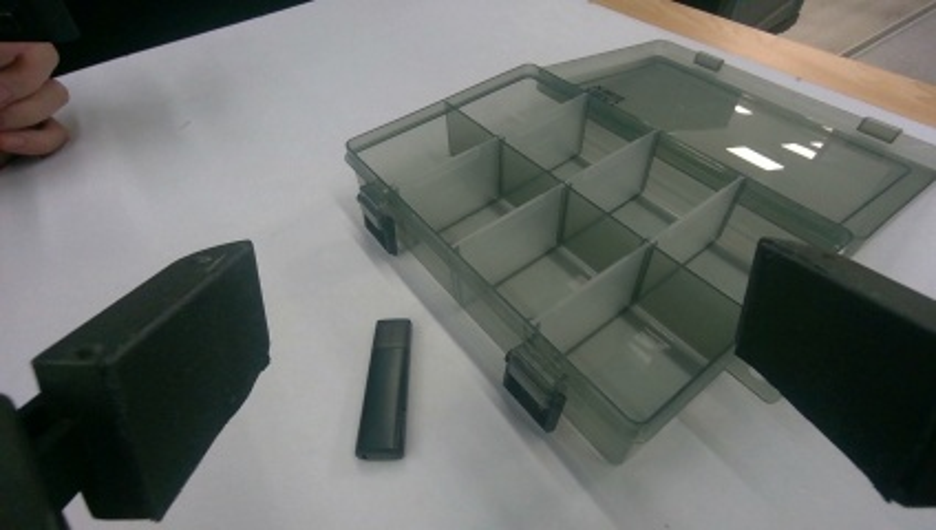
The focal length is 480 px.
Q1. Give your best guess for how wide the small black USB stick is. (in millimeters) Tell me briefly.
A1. Something like 17 mm.

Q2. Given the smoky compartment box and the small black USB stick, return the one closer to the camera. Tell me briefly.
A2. Looks like the small black USB stick.

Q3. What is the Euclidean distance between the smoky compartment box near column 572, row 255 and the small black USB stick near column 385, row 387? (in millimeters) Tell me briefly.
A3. Straight line: 113 mm.

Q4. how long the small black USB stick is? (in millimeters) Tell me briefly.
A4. Best guess, 61 mm.

